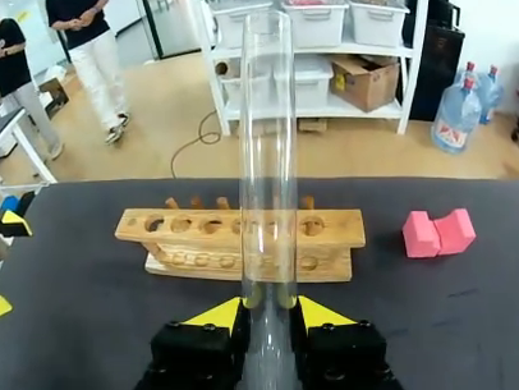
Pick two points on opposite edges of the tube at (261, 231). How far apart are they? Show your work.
True span ≈ 2.0 cm
Endpoints: (242, 231), (295, 231)
Span in the image = 295 − 242 = 53 px
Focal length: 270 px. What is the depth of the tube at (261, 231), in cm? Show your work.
Distance from the camera = focal length × true span ÷ span in the image = 270 × 2.0 ÷ 53 = 10.2 cm
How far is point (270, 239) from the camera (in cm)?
9.6
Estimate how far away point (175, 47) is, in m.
2.95
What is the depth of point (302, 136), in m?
1.65
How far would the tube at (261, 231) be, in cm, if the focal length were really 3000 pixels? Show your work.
Distance from the camera = focal length × true span ÷ span in the image = 3000 × 2.0 ÷ 53 = 113.2 cm
